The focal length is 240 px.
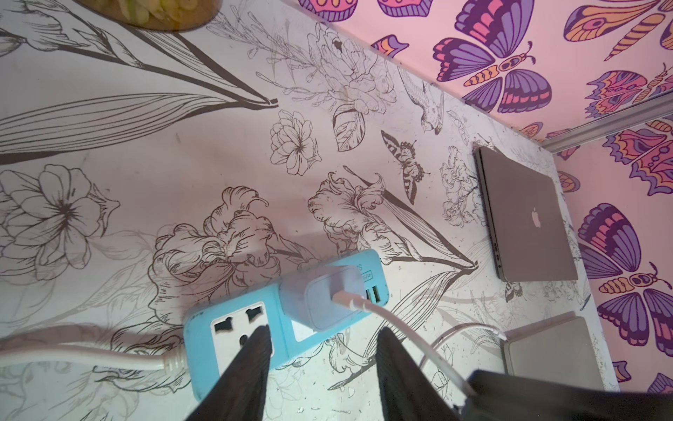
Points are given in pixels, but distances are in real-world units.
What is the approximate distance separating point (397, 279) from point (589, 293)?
0.603m

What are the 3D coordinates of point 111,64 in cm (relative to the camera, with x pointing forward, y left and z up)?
(17.4, 15.8, 9.9)

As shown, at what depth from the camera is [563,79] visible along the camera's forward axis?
45.7 centimetres

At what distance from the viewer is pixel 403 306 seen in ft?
0.850

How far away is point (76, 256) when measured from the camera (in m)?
0.142

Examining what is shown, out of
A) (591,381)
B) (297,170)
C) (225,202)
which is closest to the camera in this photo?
(225,202)

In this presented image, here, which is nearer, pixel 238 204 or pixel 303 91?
pixel 238 204

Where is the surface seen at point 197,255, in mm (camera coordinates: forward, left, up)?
(174, 94, -34)

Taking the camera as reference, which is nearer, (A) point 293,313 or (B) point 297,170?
(A) point 293,313

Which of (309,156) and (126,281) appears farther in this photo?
(309,156)

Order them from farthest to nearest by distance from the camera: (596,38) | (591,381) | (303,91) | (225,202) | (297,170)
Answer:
(591,381) > (596,38) > (303,91) > (297,170) > (225,202)

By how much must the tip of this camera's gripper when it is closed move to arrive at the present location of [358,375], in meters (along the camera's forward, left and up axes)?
(0.120, -0.031, -0.094)

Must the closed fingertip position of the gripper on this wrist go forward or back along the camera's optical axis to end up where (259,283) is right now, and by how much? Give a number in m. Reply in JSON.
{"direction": "forward", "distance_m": 0.095}

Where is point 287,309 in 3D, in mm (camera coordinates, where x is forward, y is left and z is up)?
(156, 25, -64)

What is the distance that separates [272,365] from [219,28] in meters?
0.274

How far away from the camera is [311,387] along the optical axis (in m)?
0.192

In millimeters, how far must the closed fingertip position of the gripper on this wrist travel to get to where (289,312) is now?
65

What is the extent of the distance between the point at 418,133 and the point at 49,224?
0.384 m

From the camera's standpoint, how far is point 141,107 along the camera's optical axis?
177mm

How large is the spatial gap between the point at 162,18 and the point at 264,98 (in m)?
0.093

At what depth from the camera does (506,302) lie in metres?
0.362

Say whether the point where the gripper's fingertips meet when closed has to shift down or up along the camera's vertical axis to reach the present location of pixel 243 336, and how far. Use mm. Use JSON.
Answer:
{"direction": "down", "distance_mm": 27}

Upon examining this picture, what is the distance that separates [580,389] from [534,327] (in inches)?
16.87

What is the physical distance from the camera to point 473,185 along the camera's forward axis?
0.395 m

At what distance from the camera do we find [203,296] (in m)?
0.169

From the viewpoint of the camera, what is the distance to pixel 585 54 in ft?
1.336

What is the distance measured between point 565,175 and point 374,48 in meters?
0.661
